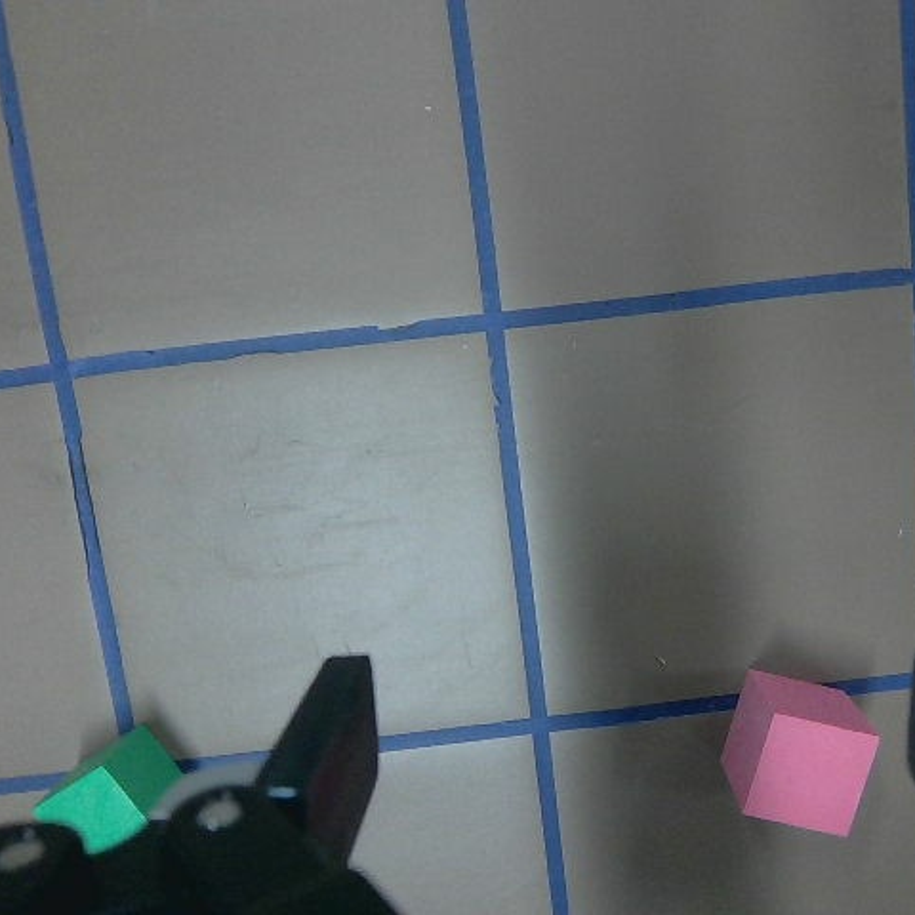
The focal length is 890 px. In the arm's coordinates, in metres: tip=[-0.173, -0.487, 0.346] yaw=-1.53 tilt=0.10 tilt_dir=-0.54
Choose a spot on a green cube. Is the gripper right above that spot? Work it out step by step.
Green cube: pixel (107, 799)
Spot straight below the gripper: (579, 447)
Offset right in the image: about -0.255 m
Offset up in the image: about -0.178 m
Image right, in the arm's axes = (cos(yaw), sin(yaw)) = (cos(-1.53), sin(-1.53)) = (0.041, -0.999)
Image up, in the arm's axes = (-sin(yaw), cos(yaw)) = (0.999, 0.041)
Move = offset right * image right + offset up * image up = -0.255 * (0.041, -0.999) + (-0.178) * (0.999, 0.041) = (-0.188, 0.247) m
Target = tip + move = (-0.173, -0.487) + (-0.188, 0.247) = (-0.361, -0.240) m
Distance to move = sqrt((-0.188)^2 + 0.247^2) = 0.310 m
Lined up (within 0.02 m)? 0.310 >= 0.02, so no
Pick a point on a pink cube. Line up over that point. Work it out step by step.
Pink cube: pixel (801, 744)
Spot straight below the gripper: (579, 447)
Offset right in the image: about 0.114 m
Offset up in the image: about -0.155 m
Image right, in the arm's axes = (cos(yaw), sin(yaw)) = (cos(-1.53), sin(-1.53)) = (0.041, -0.999)
Image up, in the arm's axes = (-sin(yaw), cos(yaw)) = (0.999, 0.041)
Move = offset right * image right + offset up * image up = 0.114 * (0.041, -0.999) + (-0.155) * (0.999, 0.041) = (-0.150, -0.120) m
Target = tip + move = (-0.173, -0.487) + (-0.150, -0.120) = (-0.323, -0.607) m
Distance to move = sqrt((-0.150)^2 + (-0.120)^2) = 0.192 m
Lined up already (within 0.02 m)? 0.192 >= 0.02, so no
